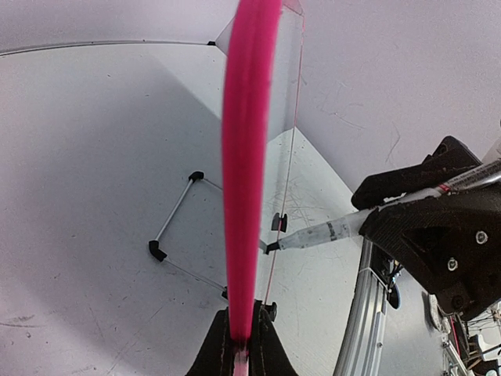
Operator: By how much, and which way, is the marker at (x=322, y=230) off to the side of the gripper? I need it in centimeters.
Robot: right by 3.2
Operator: Looking at this wrist-camera photo, should the end effector go up or down to be pointed right at the pink bar?
Robot: up
Operator: What's the approach-axis offset to the marker at (x=322, y=230) from the fingertips? I need it in centimeters.
Robot: 2.4
